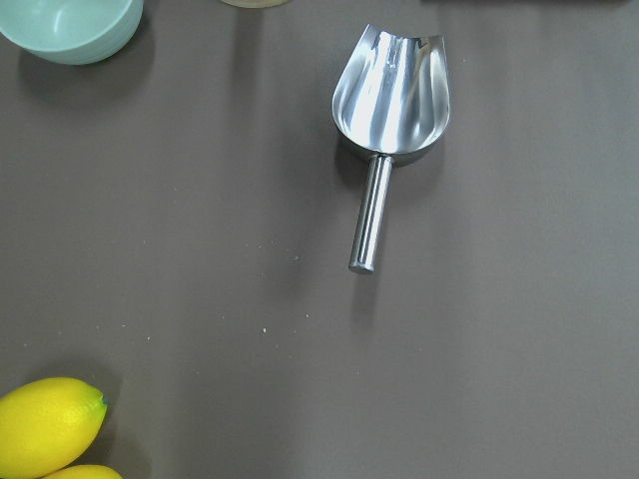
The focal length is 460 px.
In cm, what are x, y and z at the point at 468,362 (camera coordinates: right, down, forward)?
(11.8, 10.0, 36.9)

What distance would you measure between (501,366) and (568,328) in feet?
0.206

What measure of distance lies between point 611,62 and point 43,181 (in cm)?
53.1

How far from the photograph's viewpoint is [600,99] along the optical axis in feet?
1.355

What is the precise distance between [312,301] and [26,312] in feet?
0.804

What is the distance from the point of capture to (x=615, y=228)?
387mm

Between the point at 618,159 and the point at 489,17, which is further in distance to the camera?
the point at 489,17

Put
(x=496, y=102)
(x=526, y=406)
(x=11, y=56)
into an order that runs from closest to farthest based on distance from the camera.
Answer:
1. (x=526, y=406)
2. (x=496, y=102)
3. (x=11, y=56)

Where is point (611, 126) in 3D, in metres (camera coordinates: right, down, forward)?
(0.257, -0.099, 0.407)

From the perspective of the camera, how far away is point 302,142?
0.418 metres

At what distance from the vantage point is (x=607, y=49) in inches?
16.68

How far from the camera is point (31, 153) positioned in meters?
0.428

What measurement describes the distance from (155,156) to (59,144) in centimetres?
9.3

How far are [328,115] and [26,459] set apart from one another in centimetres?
35.4

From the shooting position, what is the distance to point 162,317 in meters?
0.388

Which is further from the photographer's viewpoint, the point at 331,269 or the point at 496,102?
the point at 496,102

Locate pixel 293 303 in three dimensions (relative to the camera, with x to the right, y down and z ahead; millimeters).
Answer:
(-23, 55, 386)

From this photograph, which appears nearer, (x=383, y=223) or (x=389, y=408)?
(x=389, y=408)

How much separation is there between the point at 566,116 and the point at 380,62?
0.566 feet

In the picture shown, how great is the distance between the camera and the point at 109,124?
16.96 inches

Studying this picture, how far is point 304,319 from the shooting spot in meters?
0.382

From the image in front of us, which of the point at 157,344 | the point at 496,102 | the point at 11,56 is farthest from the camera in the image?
the point at 11,56

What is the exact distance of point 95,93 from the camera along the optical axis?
43.9cm
